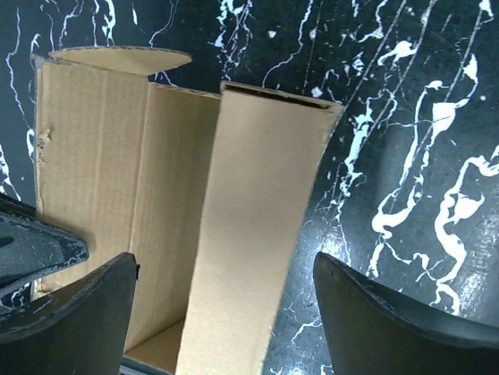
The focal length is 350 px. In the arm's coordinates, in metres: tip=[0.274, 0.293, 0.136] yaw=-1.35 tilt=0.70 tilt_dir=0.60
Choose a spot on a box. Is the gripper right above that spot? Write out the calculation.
Box: at (152, 174)
Where the gripper would land: (244, 244)
Gap right in the image ≈ -0.055 m
Gap up in the image ≈ 0.033 m
Image right, in the arm's axes = (cos(yaw), sin(yaw)) = (cos(-1.35), sin(-1.35)) = (0.219, -0.976)
Image up, in the arm's axes = (-sin(yaw), cos(yaw)) = (0.976, 0.219)
Move = gap right · image right + gap up · image up = -0.055 · (0.219, -0.976) + 0.033 · (0.976, 0.219) = (0.020, 0.061) m
Goal = tip + move = (0.274, 0.293) + (0.020, 0.061) = (0.294, 0.354) m
Length of the move = √(0.020² + 0.061²) = 0.064 m
Lined up (within 0.02 m)? 0.064 ≥ 0.02, so no
